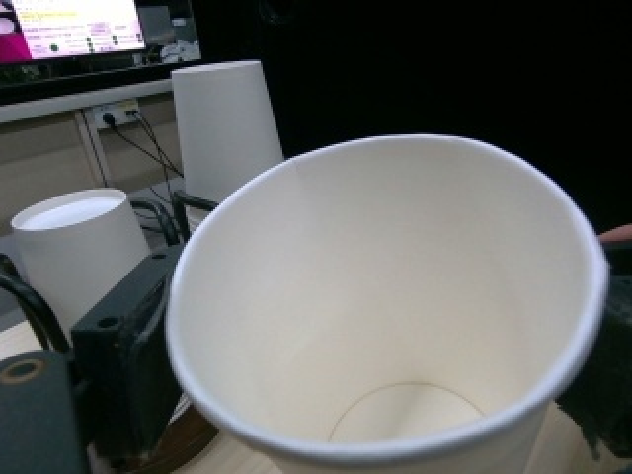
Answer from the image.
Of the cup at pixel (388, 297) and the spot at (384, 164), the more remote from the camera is the cup at pixel (388, 297).
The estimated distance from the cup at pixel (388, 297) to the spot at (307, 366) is 0.03 meters.
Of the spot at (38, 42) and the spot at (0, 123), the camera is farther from the spot at (38, 42).
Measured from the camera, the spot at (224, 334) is 0.08 meters away.
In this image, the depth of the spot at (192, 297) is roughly 0.08 meters.
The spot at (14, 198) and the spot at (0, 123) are 0.23 meters apart.
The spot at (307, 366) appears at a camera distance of 0.11 meters.
